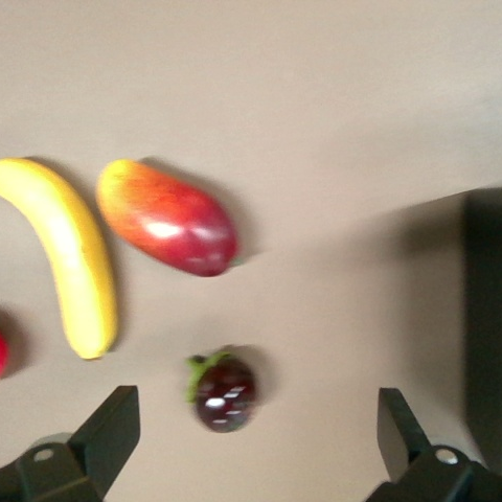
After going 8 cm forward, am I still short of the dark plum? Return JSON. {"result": true}
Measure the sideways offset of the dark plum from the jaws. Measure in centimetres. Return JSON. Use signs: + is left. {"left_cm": 3.8}
